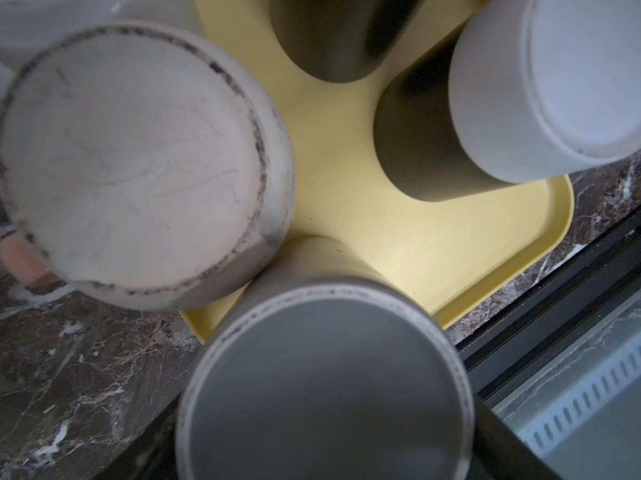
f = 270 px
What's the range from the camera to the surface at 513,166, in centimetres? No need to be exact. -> About 10 cm from the camera.
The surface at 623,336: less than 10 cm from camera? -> No.
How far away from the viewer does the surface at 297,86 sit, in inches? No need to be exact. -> It's about 7 in away.
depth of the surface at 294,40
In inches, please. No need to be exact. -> It's about 6 in away.
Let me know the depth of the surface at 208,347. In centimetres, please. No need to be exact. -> It's 6 cm away.
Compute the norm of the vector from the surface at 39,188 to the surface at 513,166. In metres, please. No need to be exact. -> That's roughly 0.15 m.
